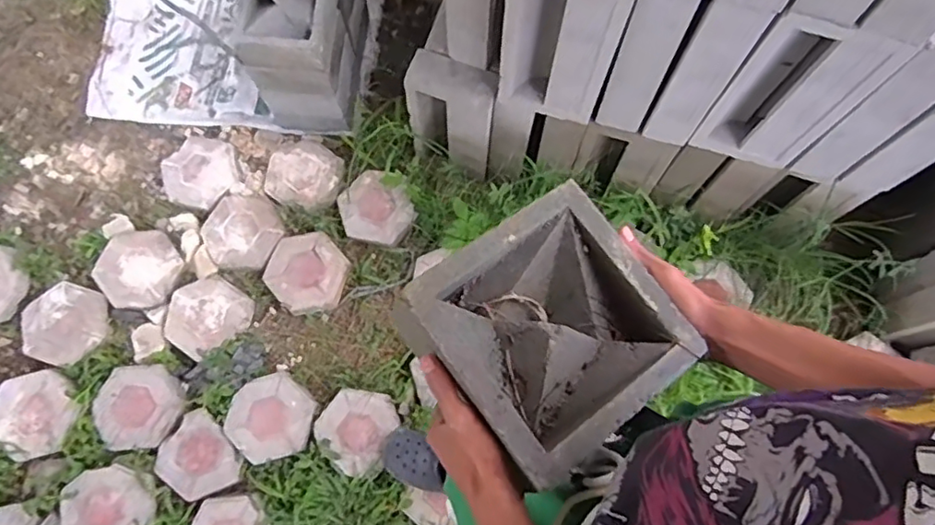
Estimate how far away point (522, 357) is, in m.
0.483
